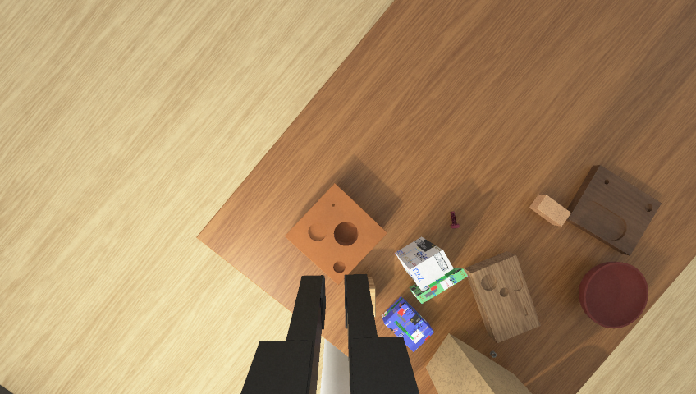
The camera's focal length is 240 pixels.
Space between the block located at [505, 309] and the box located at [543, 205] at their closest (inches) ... 3.6 inches
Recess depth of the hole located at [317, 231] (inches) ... 0.2 inches
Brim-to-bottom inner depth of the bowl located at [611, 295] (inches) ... 1.0 inches
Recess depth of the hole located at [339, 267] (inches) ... 0.3 inches
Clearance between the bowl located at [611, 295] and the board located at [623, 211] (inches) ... 1.0 inches
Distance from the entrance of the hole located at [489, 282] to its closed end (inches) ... 0.3 inches
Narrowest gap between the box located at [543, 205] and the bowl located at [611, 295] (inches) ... 3.8 inches
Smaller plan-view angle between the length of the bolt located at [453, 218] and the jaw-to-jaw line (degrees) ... 79°
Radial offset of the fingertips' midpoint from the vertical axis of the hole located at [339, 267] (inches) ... 2.9 inches
